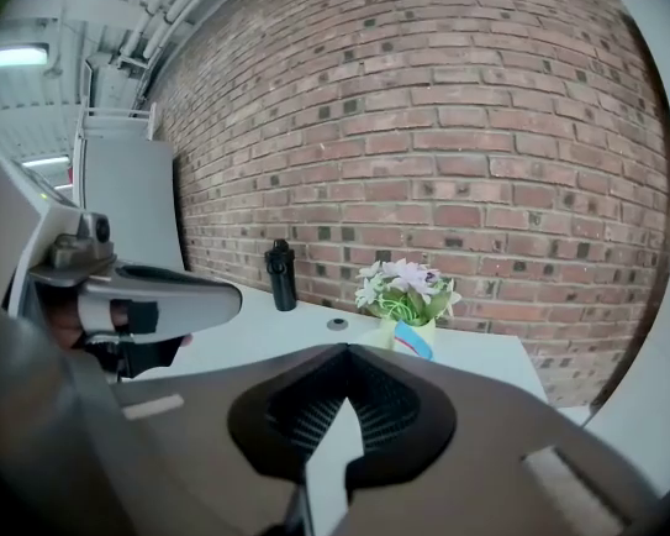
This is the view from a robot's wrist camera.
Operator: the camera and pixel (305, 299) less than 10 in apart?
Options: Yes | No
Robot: No
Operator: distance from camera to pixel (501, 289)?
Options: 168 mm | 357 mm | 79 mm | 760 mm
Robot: 357 mm
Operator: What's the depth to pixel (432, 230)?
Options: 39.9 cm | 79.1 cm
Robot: 39.9 cm
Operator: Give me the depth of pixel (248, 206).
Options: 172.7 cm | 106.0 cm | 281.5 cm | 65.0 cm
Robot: 65.0 cm
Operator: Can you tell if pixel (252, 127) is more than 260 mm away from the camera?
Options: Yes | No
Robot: Yes
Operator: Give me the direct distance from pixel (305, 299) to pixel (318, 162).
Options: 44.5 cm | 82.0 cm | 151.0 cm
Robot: 44.5 cm
